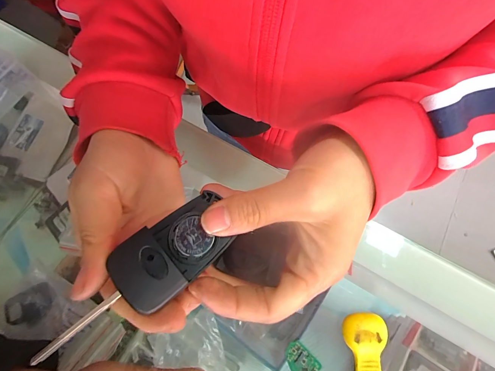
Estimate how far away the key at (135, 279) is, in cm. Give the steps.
Edges: (28, 364), (202, 227)
True size: about 10.4 cm
Apparent size = sqrt((202 - 28)^2 + (364 - 227)^2) = 221 px
Focal length: about 270 px
Distance = focal length * true size / apparent size = 270 * 10.4 / 221 = 12.7 cm
